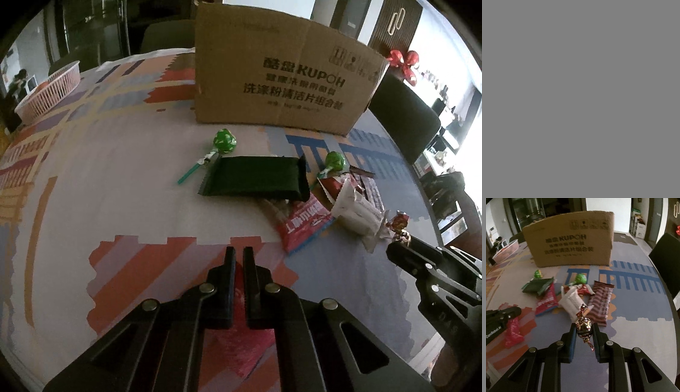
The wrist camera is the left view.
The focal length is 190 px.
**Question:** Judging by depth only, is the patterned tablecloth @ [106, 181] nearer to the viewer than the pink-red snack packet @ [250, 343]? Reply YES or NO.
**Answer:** NO

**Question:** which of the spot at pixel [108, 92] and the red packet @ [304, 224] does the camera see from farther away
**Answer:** the spot at pixel [108, 92]

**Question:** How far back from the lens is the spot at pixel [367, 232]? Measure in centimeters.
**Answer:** The camera is 14.6 centimeters from the spot at pixel [367, 232].

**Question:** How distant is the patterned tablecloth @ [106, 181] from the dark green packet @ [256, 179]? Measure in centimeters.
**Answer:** Roughly 15.8 centimeters.

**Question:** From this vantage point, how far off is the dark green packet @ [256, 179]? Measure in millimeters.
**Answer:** 152 millimeters from the camera.

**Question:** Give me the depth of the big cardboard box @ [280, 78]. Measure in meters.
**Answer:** 0.162 meters.

